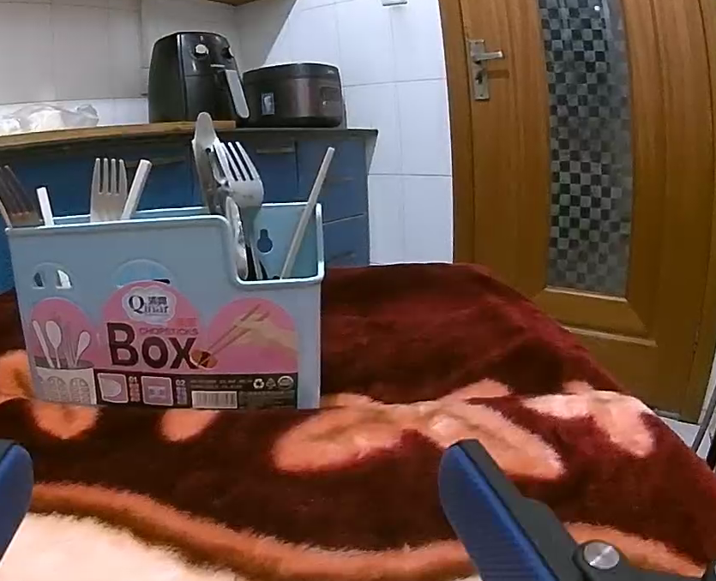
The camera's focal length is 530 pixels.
Query: the depth at pixel (620, 398) (centimetres)?
Result: 28.3 centimetres
Query: How far does pixel (357, 513) sit from pixel (620, 398) (centimetres)?
Result: 18.1 centimetres
Query: Could you estimate how far pixel (118, 114) is from the camera (centimetres)?
Result: 136.7 centimetres
Query: Pixel (371, 386) is how far from the camera (centimetres)?
Result: 34.5 centimetres
